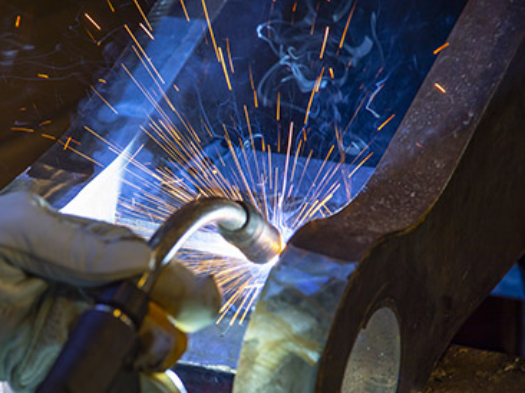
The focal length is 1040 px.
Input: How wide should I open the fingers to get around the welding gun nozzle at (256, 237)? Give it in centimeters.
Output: 2.7 centimeters, roughly.
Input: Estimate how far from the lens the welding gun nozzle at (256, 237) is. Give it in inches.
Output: Approximately 27.6 inches.
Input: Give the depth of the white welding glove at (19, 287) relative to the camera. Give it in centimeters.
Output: That's 60.8 centimeters.
